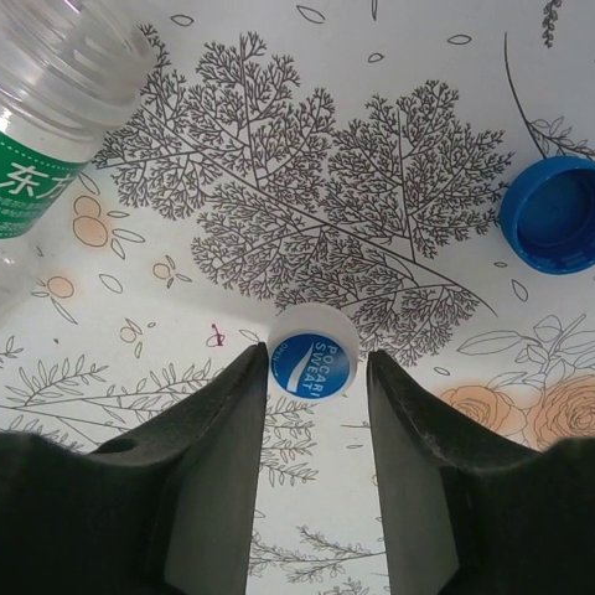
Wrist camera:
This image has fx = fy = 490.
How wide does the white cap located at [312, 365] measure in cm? approx. 2.5 centimetres
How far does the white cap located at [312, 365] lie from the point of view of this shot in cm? approx. 14.1 centimetres
